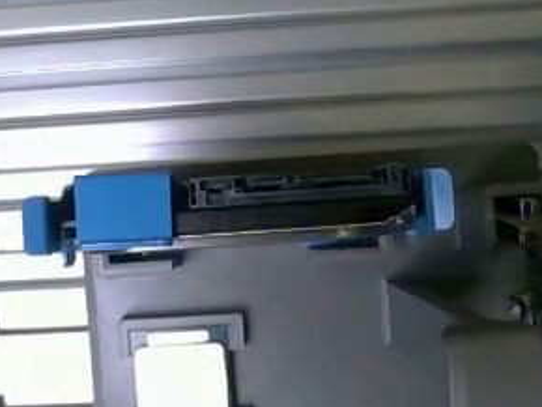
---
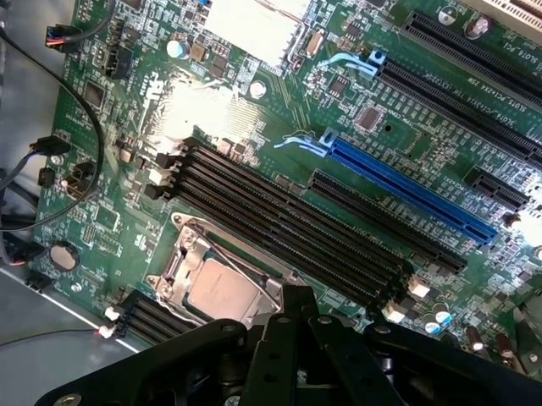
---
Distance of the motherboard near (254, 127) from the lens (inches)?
6.9 inches

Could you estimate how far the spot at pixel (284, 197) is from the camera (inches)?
7.1 inches

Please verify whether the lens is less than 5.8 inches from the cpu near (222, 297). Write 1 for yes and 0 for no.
0

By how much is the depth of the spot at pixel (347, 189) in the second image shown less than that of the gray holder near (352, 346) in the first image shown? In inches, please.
6.9 inches

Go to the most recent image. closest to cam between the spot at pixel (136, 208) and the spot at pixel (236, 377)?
the spot at pixel (236, 377)

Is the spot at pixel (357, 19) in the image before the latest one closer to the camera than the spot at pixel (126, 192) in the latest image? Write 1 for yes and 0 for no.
0

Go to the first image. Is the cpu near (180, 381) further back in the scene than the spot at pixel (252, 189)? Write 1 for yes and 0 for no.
1

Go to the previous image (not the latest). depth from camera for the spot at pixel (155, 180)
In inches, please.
7.7 inches

